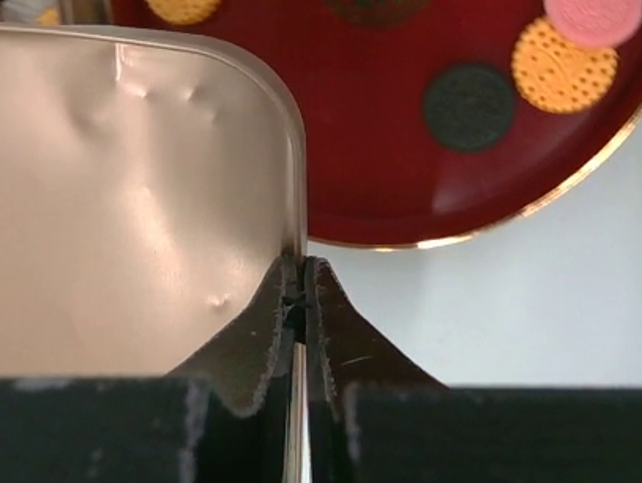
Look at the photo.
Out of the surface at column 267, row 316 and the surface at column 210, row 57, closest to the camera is the surface at column 267, row 316.
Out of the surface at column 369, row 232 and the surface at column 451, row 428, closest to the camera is the surface at column 451, row 428.
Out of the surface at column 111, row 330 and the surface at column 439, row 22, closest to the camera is the surface at column 111, row 330.
